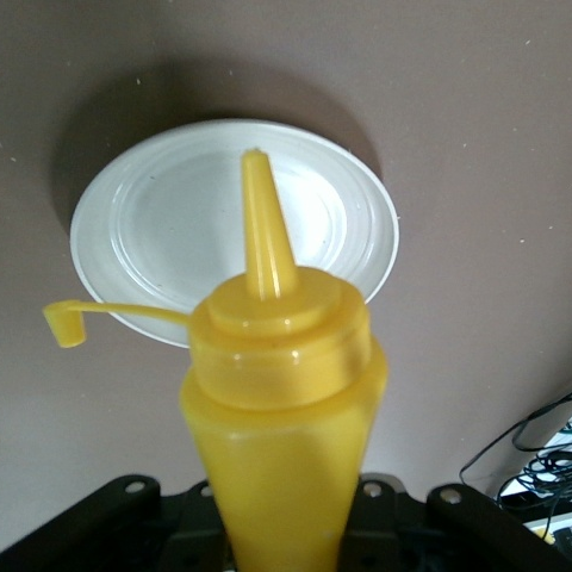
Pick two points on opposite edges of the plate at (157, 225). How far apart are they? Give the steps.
Actual size ≈ 18.5 cm
Edge pixels: (71, 226), (391, 203)
Size in the image = √((391 - 71)² + (226 - 203)²) = 321 px
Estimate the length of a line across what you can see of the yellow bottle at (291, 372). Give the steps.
Actual size ≈ 4.3 cm
Edge pixels: (190, 345), (380, 396)
Size in the image = √((380 - 190)² + (396 - 345)²) = 197 px
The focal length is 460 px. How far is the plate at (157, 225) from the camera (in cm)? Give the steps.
Distance from the camera = focal length × actual size / size in the image = 460 × 18.5 / 321 = 26.5 cm
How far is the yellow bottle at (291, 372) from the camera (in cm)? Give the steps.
Distance from the camera = focal length × actual size / size in the image = 460 × 4.3 / 197 = 10.0 cm
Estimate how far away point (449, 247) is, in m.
0.36
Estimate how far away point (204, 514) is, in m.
0.11
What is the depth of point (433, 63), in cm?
24.9
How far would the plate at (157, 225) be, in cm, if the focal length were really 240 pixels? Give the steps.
Distance from the camera = focal length × actual size / size in the image = 240 × 18.5 / 321 = 13.8 cm
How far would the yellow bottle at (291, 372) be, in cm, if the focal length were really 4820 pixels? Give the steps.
Distance from the camera = focal length × actual size / size in the image = 4820 × 4.3 / 197 = 105.2 cm
